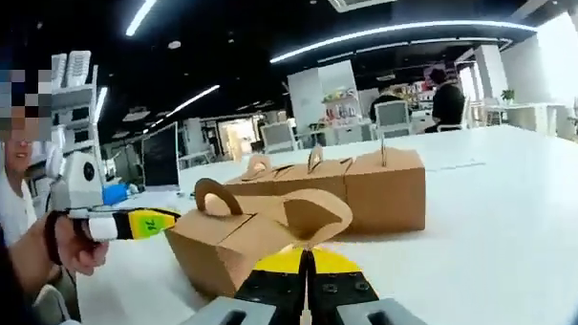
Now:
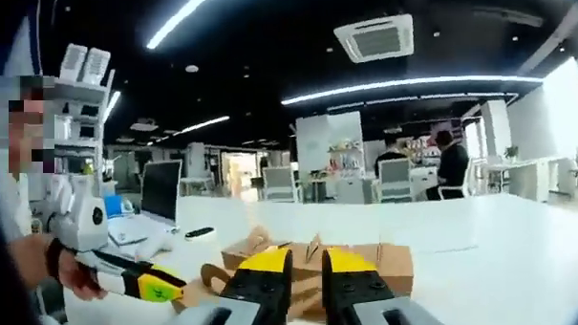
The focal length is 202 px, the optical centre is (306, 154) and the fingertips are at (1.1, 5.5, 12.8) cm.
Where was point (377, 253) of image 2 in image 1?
[382, 156]
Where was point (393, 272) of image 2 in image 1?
[401, 167]
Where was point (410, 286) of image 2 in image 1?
[423, 181]
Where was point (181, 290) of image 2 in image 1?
[174, 219]
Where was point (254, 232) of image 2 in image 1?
[254, 159]
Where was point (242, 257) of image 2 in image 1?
[244, 186]
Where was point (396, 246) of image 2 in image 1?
[401, 150]
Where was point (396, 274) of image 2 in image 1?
[407, 167]
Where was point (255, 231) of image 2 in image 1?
[255, 158]
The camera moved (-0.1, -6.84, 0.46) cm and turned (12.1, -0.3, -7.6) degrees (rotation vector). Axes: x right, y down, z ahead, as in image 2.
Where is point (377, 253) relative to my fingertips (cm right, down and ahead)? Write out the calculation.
In image 1: (382, 156)
Lens distortion: too large to triangulate
Estimated depth ≈ 24.3 cm
Right of the camera ≈ 9.9 cm
Down from the camera ≈ 13.7 cm
From the fingertips = (right, down, depth) - fingertips = (9.9, 13.7, 24.3) - (1.1, 5.5, 12.8) = (8.8, 8.2, 11.5) cm
Would the fingertips close on that exact spot? no
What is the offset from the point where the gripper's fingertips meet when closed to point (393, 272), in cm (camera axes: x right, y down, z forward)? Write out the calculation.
In image 1: (401, 167)
Lens distortion: too large to triangulate
Estimated depth ≈ 19.7 cm
Right of the camera ≈ 10.5 cm
Down from the camera ≈ 14.2 cm
From the fingertips = (right, down, depth) - fingertips = (10.5, 14.2, 19.7) - (1.1, 5.5, 12.8) = (9.4, 8.7, 6.9) cm
Would the fingertips close on that exact spot? no
